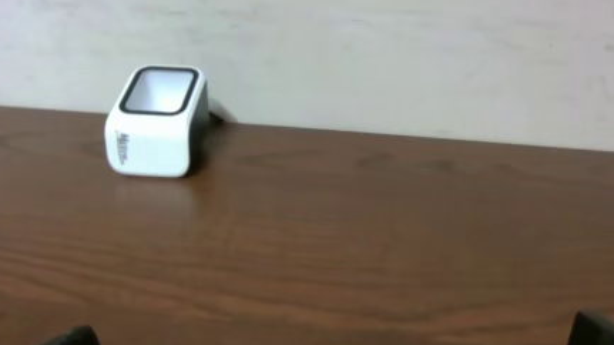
Input: Say the depth of point <100, 191>. Use centimeters.
Output: ~48.6 cm
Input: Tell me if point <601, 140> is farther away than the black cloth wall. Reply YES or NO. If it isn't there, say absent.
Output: absent
Input: Tell me the distance between the camera and the white scanner. Use centimeters. If it isn't there, say absent.
Output: ~46.9 cm
Input: Point to a pale wall, then give the depth in centimeters. If it isn't there, say absent.
Output: <445, 10>, 52.8 cm
